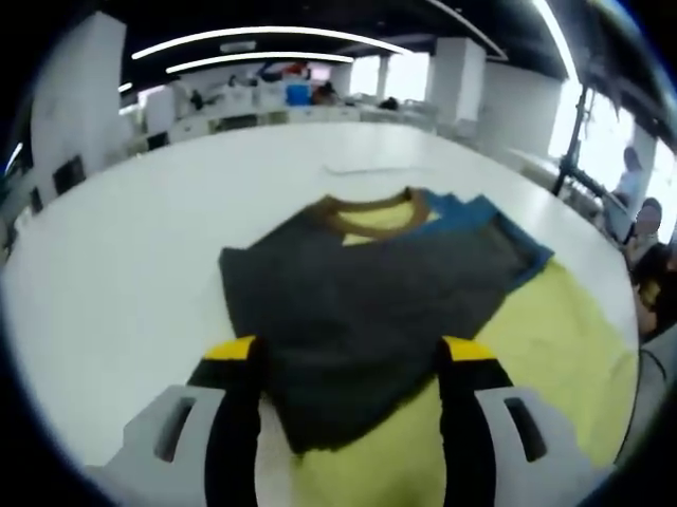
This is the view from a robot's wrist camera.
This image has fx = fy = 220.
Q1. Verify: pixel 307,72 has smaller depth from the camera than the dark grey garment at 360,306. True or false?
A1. false

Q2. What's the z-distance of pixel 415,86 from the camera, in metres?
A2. 3.988 metres

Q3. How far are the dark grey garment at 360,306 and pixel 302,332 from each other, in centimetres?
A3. 4.3 centimetres

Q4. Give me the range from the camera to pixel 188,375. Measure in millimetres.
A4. 96 millimetres

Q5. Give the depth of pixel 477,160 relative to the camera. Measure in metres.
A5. 0.645 metres

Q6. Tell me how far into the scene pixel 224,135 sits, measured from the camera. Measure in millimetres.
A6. 618 millimetres

